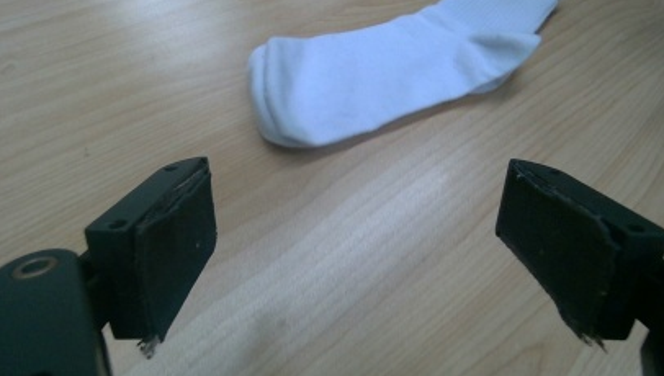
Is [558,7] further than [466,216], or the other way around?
[558,7]

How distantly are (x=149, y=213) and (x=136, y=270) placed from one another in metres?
0.01

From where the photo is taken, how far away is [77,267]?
65mm

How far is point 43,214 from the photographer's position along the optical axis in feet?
0.55

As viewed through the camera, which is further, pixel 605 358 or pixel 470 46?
pixel 470 46

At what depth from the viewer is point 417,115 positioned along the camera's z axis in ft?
0.71

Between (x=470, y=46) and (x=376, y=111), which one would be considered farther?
(x=470, y=46)

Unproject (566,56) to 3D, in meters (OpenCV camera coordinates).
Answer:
(0.173, -0.097, 0.258)

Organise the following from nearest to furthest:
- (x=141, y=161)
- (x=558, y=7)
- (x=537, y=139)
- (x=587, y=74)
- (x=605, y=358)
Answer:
1. (x=605, y=358)
2. (x=141, y=161)
3. (x=537, y=139)
4. (x=587, y=74)
5. (x=558, y=7)

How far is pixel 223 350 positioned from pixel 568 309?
0.12 metres

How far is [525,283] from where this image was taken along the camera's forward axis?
167mm

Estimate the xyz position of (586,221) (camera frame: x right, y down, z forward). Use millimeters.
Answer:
(52, 7, 71)

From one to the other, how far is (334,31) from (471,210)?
0.521 feet

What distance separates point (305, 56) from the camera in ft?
0.73

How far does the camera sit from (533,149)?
210mm

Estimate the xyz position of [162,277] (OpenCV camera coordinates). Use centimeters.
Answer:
(-3.5, 1.9, 7.4)

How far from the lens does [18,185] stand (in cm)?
17.5

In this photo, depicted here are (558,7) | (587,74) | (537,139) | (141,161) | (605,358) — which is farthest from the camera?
(558,7)

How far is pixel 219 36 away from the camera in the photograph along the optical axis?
0.801ft

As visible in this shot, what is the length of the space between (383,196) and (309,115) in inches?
2.45

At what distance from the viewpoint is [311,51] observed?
0.23 meters

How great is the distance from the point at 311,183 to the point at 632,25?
0.30 meters

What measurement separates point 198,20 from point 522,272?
0.850ft
